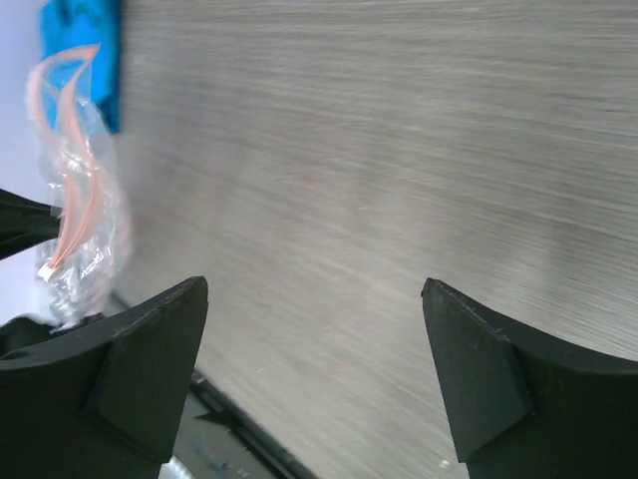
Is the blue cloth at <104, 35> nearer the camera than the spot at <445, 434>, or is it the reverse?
The spot at <445, 434>.
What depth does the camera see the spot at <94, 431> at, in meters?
Roughly 0.075m.
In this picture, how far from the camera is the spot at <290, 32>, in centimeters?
Roughly 34.1cm.
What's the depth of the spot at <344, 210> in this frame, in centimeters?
Roughly 32.0cm.
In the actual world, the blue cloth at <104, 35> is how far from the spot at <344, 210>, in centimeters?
Roughly 43.2cm.
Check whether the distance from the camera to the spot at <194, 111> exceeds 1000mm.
No.
